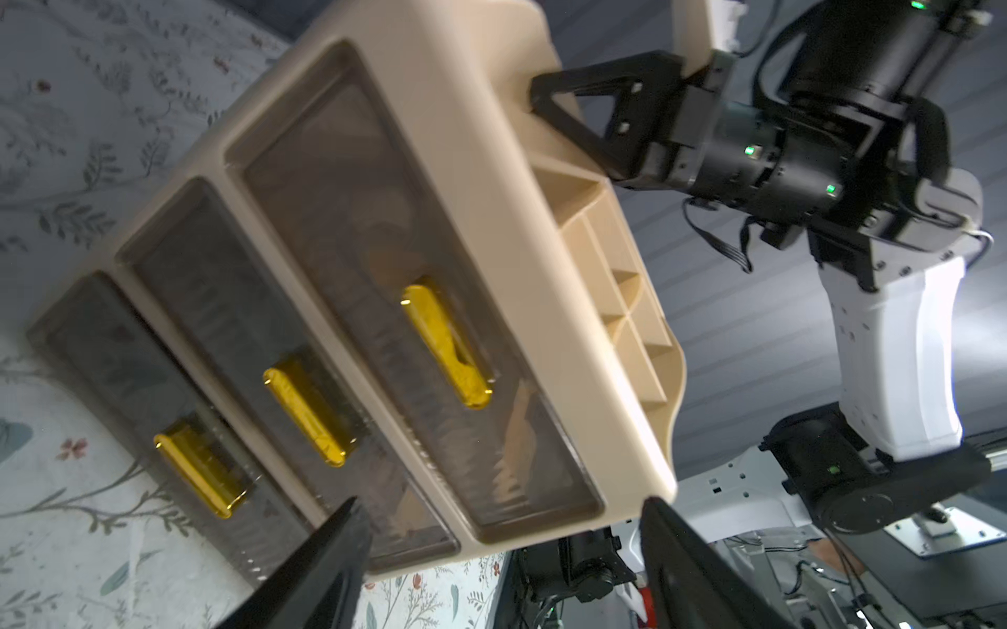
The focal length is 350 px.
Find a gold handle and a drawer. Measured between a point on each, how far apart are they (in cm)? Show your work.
Gold handle: at (425, 308), depth: about 12.3 cm
Drawer: at (190, 256), depth: about 14.5 cm
Offset across the image: about 10.3 cm
Depth offset = 14.5 - 12.3 = 2.2 cm
Total distance = sqrt(offset across the image^2 + depth offset^2) = sqrt(10.3^2 + 2.2^2) = 10.5 cm
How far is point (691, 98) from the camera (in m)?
0.190
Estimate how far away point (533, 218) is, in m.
0.113
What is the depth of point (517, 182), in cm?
11.1
